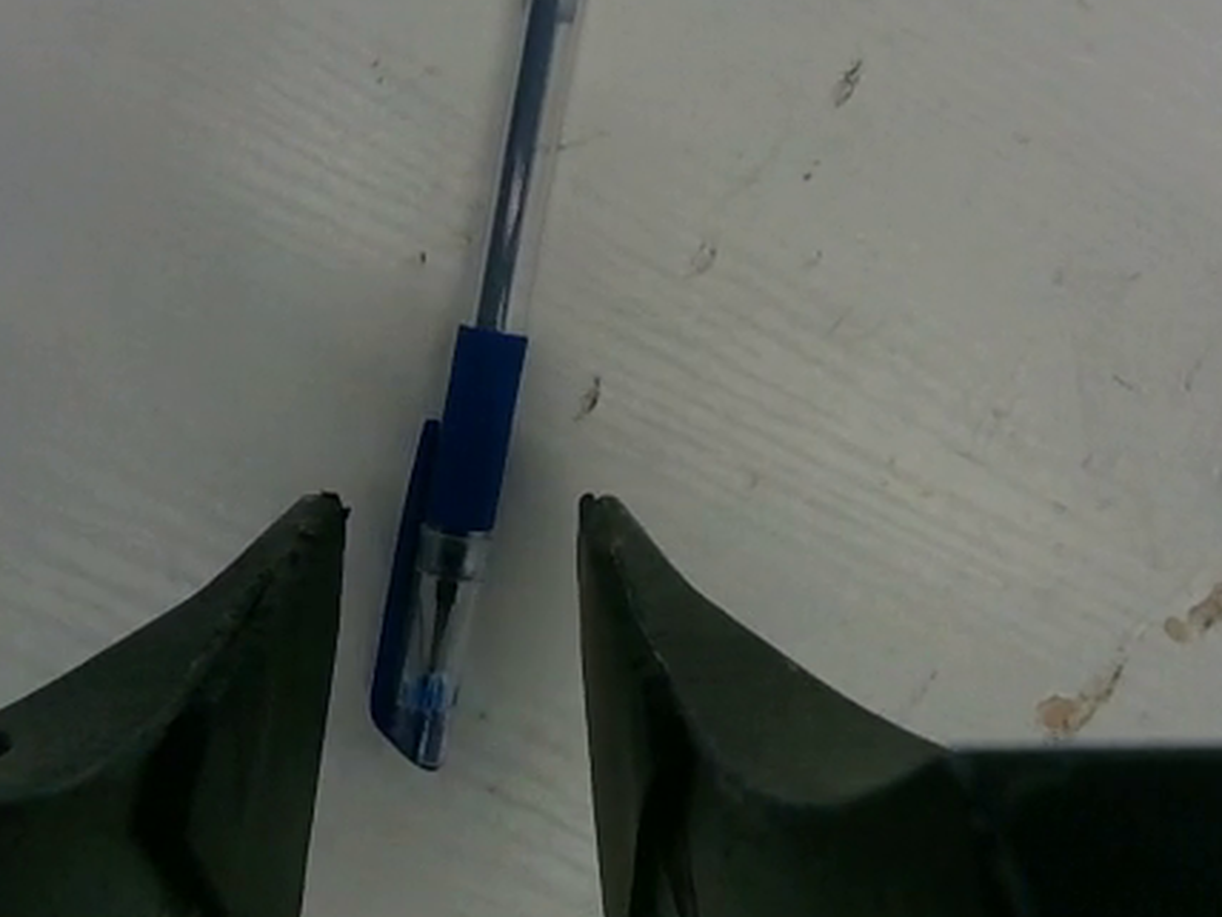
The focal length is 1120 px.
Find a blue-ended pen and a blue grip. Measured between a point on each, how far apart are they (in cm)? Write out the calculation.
Blue-ended pen: pixel (452, 498), depth ≈ 16.0 cm
Blue grip: pixel (492, 361), depth ≈ 16.1 cm
Gap in the image plane ≈ 2.0 cm
Depth gap = 16.1 − 16.0 = 0.1 cm
Distance = √(gap in the image plane² + depth gap²) = √(2.0² + 0.1²) = 2.0 cm
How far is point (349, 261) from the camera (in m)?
0.164
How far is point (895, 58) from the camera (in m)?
0.167
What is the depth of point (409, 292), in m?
0.164
